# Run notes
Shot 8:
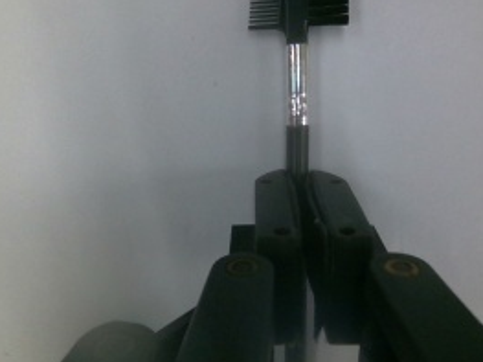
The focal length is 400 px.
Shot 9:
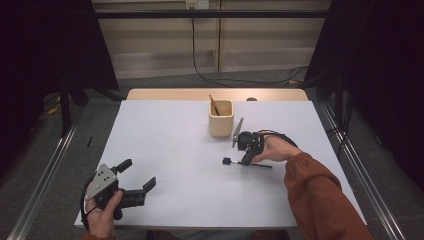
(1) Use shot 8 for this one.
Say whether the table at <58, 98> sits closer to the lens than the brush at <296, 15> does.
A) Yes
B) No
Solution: B
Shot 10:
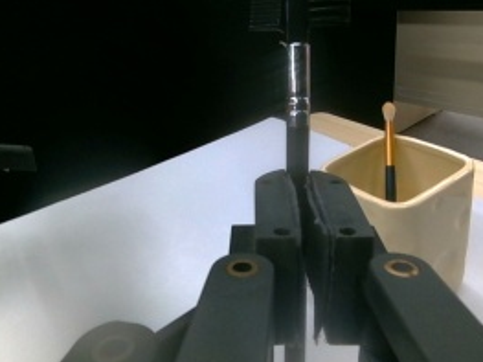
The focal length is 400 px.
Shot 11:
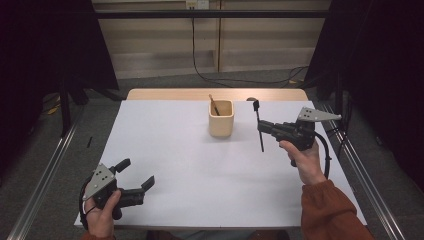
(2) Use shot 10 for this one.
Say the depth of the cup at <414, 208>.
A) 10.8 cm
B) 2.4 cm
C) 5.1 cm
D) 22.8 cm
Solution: D
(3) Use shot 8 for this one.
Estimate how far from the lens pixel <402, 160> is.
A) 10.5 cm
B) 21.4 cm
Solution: A
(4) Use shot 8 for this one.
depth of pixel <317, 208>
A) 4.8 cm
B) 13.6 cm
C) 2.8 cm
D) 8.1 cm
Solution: D
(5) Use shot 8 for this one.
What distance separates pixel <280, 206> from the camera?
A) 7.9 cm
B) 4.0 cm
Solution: A
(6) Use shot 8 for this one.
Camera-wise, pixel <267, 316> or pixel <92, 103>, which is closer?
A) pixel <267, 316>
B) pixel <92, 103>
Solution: A
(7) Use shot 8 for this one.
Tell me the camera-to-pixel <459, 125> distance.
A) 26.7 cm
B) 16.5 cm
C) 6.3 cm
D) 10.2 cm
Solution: D
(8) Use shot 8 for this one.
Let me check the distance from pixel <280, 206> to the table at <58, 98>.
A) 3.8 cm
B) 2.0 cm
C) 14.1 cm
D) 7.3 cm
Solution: D
